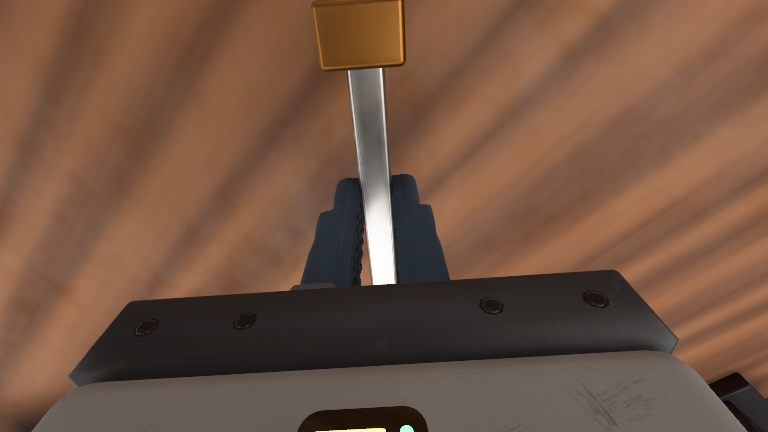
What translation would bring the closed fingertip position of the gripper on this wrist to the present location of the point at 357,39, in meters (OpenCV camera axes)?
(-0.005, -0.044, -0.057)

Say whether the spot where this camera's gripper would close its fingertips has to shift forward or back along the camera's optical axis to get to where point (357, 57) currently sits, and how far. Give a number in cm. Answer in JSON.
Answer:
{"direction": "back", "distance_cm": 5.4}

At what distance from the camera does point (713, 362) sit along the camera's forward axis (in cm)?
30.0

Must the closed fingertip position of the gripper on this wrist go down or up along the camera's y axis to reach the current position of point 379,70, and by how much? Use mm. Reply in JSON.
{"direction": "up", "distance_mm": 42}

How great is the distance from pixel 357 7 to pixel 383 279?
0.12m

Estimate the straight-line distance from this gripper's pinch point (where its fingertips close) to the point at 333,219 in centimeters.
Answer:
4.1

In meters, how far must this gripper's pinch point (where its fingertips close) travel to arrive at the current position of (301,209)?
0.07

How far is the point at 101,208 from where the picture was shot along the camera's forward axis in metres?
0.21

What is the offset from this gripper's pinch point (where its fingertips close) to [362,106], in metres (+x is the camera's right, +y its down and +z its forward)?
(-0.005, -0.031, -0.032)

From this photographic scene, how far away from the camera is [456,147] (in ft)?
0.64

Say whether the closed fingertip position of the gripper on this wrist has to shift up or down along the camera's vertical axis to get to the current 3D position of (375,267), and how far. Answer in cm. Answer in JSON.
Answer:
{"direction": "down", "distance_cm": 3.5}

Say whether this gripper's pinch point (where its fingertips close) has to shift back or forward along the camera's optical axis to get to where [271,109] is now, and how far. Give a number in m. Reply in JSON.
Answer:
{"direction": "forward", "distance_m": 0.019}

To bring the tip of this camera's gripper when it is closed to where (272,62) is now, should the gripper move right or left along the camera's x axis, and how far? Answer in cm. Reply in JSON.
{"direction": "left", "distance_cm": 5.2}

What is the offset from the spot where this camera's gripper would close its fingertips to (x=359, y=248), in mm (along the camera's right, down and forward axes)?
(-6, 22, -36)

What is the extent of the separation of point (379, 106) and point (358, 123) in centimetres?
1.0

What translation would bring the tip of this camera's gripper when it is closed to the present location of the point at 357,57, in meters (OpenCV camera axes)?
(-0.005, -0.040, -0.054)

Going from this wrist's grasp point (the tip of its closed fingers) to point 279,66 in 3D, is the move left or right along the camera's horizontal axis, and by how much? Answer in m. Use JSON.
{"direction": "left", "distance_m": 0.048}

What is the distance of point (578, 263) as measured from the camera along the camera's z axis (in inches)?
9.45

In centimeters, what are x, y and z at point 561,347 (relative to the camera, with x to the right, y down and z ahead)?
(3.1, 2.3, 6.1)
